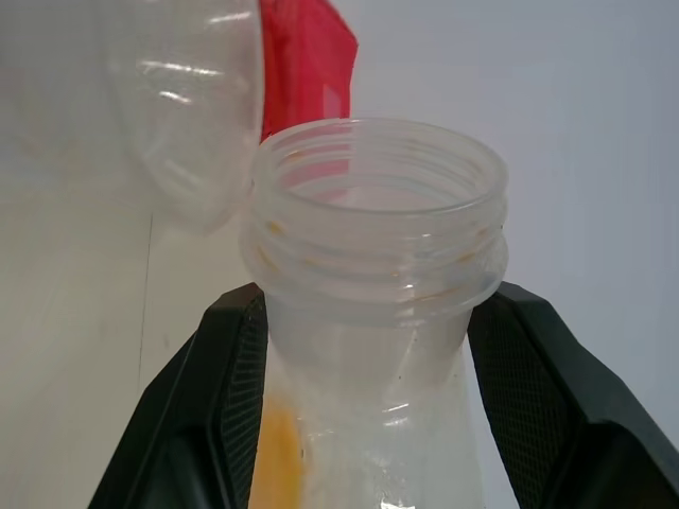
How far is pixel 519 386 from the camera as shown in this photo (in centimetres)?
7.0

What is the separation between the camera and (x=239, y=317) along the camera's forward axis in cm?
7.2

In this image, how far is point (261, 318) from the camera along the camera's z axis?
0.081m

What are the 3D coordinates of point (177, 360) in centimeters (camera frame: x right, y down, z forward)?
(-2.5, 1.7, 6.7)

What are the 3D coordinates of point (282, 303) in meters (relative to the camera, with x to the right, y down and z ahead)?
(-0.009, 0.010, 0.080)

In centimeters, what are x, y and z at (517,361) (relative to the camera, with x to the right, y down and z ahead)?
(3.2, 1.9, 7.1)

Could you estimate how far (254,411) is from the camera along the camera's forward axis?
75 millimetres

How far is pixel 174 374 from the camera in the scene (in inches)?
2.54

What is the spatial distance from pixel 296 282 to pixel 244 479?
35mm

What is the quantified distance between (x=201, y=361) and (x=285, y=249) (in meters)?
0.026

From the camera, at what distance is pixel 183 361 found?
66mm

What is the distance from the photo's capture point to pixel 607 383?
0.197 feet

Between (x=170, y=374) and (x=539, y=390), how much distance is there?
0.188 ft

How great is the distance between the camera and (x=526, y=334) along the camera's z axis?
6.9 cm

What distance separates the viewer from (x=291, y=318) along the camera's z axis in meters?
0.083

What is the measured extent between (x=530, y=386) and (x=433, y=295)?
22 mm
